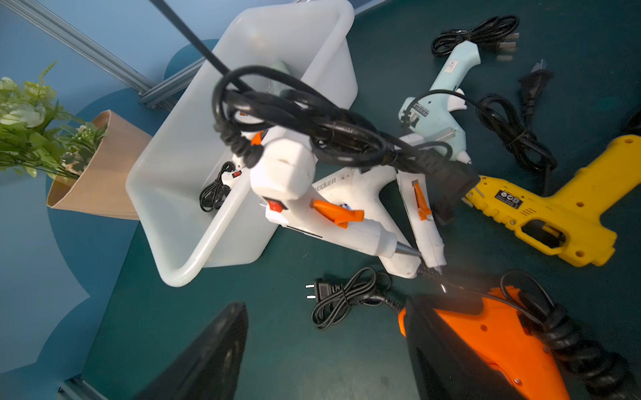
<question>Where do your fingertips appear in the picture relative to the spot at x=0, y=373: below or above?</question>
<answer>Above</answer>
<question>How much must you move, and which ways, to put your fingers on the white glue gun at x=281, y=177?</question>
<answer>Left by 22 millimeters, up by 40 millimeters and forward by 47 millimeters</answer>
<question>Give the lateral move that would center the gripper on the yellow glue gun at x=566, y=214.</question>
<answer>Right by 209 millimeters</answer>
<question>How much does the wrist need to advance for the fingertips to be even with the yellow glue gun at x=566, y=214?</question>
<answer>102 millimeters</answer>
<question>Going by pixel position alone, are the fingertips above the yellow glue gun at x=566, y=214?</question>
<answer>No</answer>
